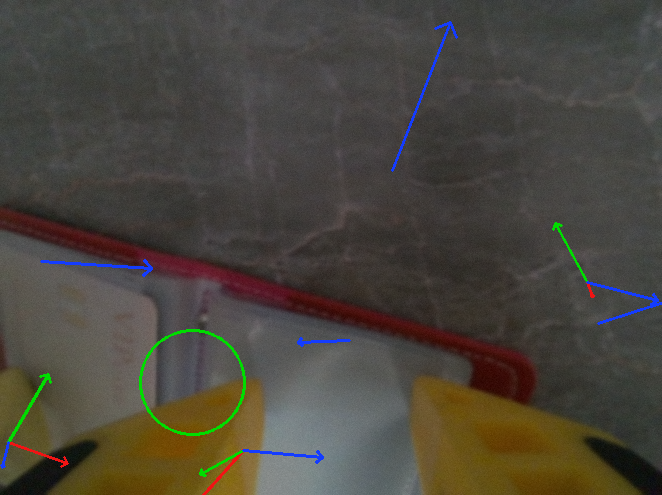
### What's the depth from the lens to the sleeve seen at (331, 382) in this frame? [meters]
0.097 m.

